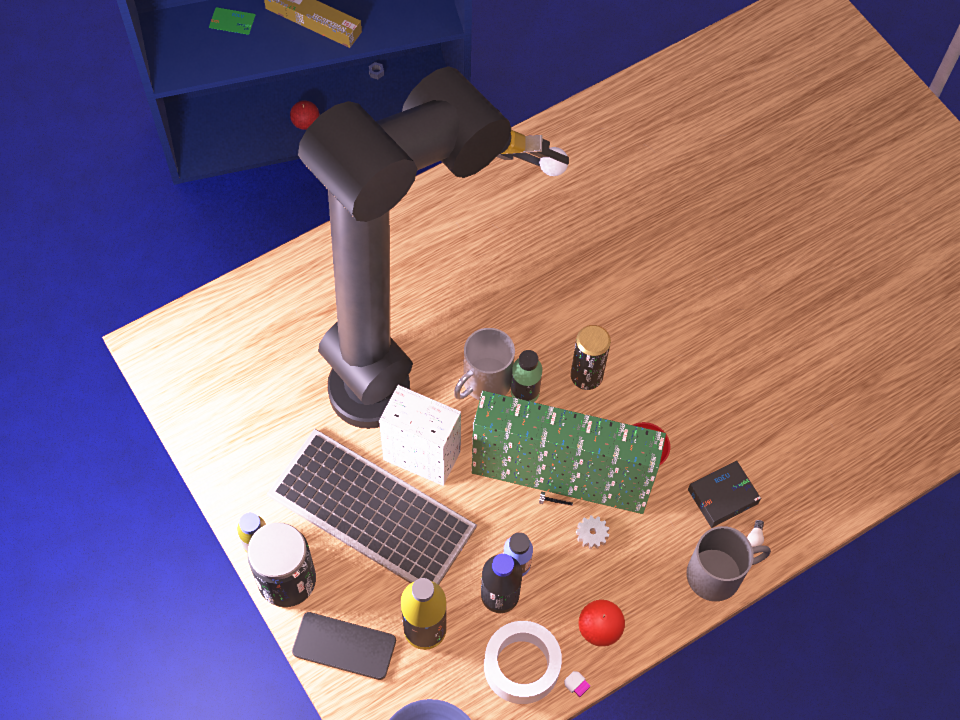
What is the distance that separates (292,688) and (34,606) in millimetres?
531

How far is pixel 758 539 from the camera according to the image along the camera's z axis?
225.0 centimetres

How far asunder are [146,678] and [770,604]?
1210mm

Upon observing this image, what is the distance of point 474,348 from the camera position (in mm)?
2350

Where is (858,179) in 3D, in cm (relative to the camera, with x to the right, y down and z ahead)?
(65.6, -31.3, 256.6)

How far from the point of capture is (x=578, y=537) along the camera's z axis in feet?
7.409

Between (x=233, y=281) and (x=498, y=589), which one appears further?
(x=233, y=281)

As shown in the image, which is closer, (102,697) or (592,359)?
(592,359)

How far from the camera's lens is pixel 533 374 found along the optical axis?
89.93 inches

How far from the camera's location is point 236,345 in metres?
2.406

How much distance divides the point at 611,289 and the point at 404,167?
2.504ft

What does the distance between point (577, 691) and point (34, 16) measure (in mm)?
2206

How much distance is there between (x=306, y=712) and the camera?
2787 mm

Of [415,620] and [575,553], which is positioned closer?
[415,620]

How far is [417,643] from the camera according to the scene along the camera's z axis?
216.6cm

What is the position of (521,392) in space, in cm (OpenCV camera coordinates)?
(6.5, 5.1, 232.9)

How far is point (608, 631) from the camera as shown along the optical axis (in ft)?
7.052

